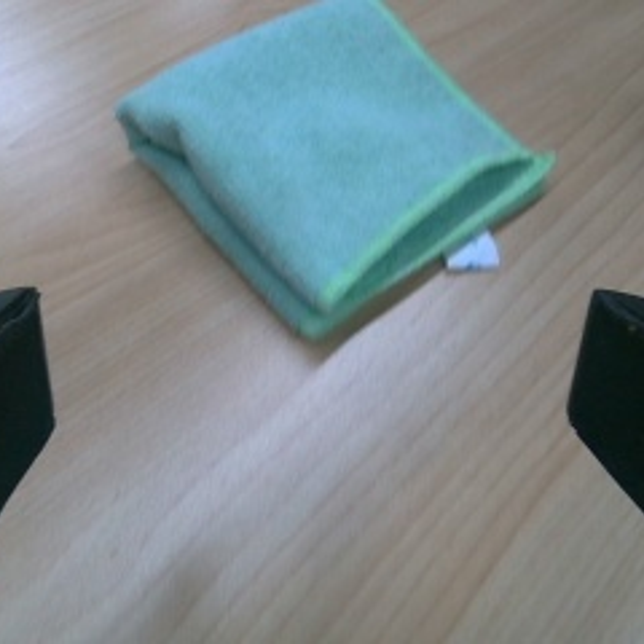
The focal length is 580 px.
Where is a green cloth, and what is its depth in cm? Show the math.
Pixel: (331, 156)
Opposite edges: (236, 35), (433, 256)
Size in pixels = sqrt((433 - 236)**2 + (256 - 35)**2) = 296 px
True size ~ 11.4 cm
Depth = focal length * true size / size in pixels = 580 * 11.4 / 296 = 22.3 cm
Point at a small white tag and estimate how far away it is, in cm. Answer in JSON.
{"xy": [476, 258], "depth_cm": 21.3}
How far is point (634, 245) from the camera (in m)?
0.22
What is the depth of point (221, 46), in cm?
22.2
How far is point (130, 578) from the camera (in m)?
0.16
